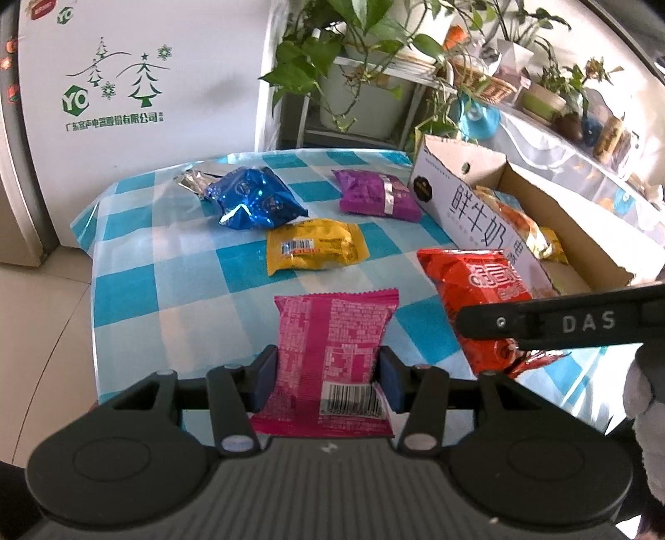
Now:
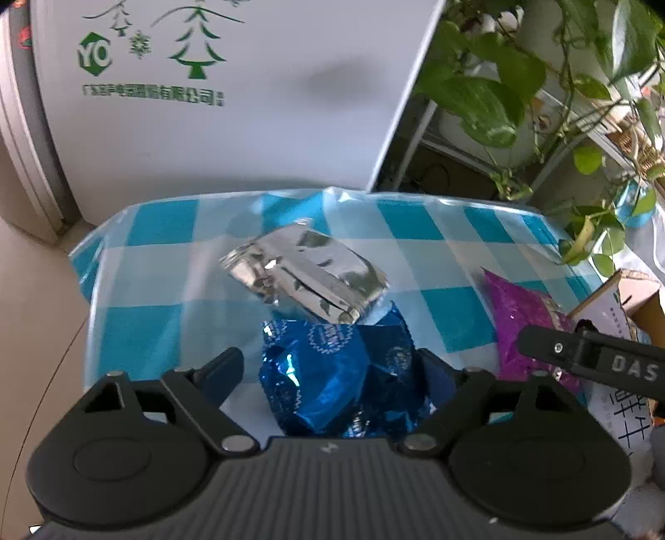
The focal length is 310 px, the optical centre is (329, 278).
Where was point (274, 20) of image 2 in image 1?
[186, 65]
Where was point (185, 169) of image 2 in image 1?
[142, 170]
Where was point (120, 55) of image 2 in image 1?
[95, 99]
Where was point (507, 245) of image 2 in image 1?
[361, 165]
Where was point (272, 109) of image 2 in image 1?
[191, 116]
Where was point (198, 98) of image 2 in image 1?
[147, 119]
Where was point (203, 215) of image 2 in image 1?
[159, 176]
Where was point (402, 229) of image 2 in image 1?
[278, 165]
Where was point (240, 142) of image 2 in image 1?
[175, 141]
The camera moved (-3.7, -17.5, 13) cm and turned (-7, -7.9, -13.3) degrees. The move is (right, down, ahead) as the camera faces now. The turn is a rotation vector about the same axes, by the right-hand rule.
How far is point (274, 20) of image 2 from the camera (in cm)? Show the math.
Same point in image 1: (186, 65)
Lens distortion: too large to triangulate
Estimated depth ≈ 17.1 cm
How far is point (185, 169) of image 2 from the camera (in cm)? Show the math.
Same point in image 1: (142, 170)
Lens distortion: too large to triangulate
Estimated depth ≈ 31.3 cm
